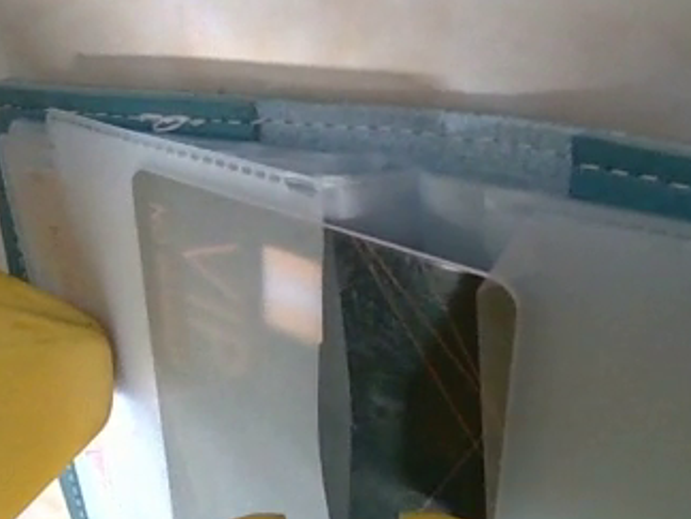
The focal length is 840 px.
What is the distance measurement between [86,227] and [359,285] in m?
0.048

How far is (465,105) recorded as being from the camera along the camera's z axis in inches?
3.62

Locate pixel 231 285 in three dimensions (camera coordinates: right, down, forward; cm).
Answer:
(-1.5, 0.3, 11.2)

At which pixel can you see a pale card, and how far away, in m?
[225, 325], 0.116 m

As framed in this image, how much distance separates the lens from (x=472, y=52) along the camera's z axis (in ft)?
0.293

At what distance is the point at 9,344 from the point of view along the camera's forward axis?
4.31 inches

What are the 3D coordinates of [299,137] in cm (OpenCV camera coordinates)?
(-0.6, -1.5, 10.3)

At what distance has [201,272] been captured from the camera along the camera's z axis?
11.5 cm

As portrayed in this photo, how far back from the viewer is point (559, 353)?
0.290 ft

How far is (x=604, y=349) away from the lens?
0.085m

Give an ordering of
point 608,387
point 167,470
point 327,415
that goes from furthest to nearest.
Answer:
1. point 167,470
2. point 327,415
3. point 608,387

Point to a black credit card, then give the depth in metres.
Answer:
[404, 334], 0.099 metres

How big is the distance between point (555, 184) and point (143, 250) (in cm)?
6.1

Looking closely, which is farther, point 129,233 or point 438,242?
point 129,233

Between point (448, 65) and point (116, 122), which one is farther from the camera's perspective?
point (116, 122)

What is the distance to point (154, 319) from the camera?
12.4 centimetres

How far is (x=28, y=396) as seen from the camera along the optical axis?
0.114m

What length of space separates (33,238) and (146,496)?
48 mm
